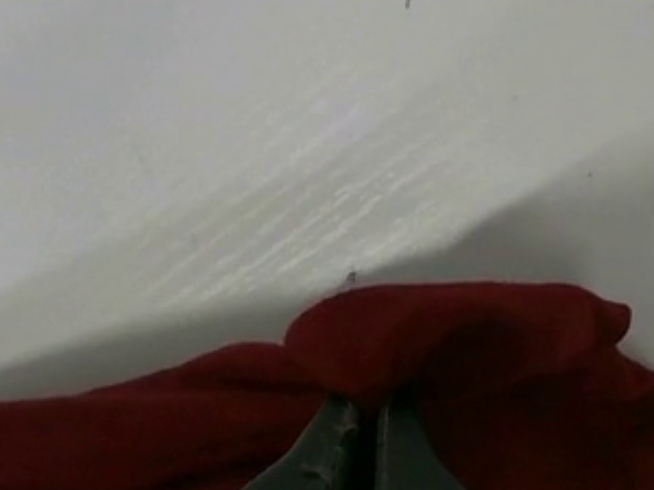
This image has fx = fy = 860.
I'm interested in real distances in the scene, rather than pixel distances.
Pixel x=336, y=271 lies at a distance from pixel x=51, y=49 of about 4 inches.
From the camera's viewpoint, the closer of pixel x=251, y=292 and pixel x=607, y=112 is pixel x=607, y=112.
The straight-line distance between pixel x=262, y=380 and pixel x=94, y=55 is 4 inches.
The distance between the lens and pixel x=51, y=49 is 10 inches.
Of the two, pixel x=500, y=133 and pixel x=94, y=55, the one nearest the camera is pixel x=500, y=133.
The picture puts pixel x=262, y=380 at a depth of 8 inches.
